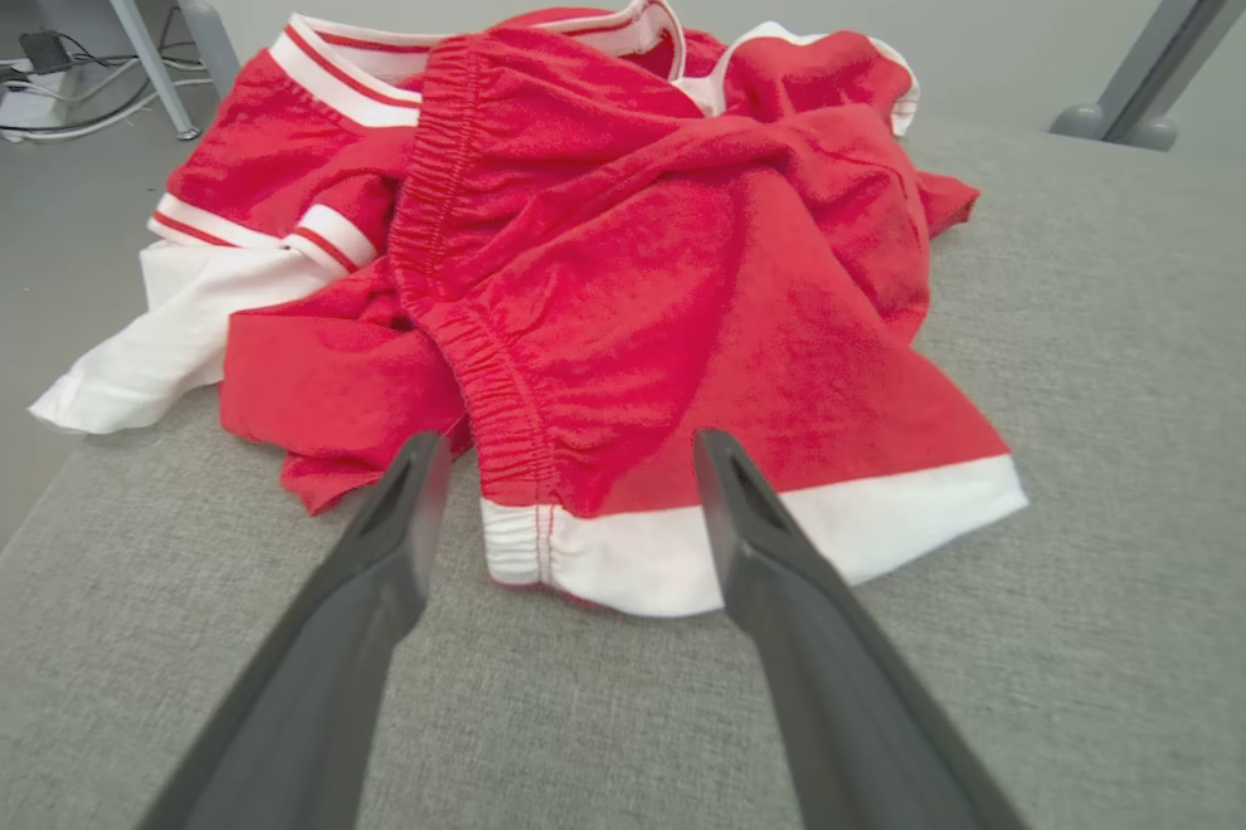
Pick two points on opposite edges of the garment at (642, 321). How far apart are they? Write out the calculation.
True span ≈ 21.8 cm
Opposite edges: (230, 327), (921, 317)
Span in pixels = √((921 − 230)² + (327 − 317)²) = 691 px
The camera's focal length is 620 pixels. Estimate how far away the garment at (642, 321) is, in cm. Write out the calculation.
Distance from the camera = focal length × true span / span in pixels = 620 × 21.8 / 691 = 19.6 cm
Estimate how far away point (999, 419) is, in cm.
19.6
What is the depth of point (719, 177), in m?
0.171
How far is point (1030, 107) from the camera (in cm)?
59.9
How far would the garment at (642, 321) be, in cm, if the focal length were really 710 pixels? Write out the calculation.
Distance from the camera = focal length × true span / span in pixels = 710 × 21.8 / 691 = 22.4 cm
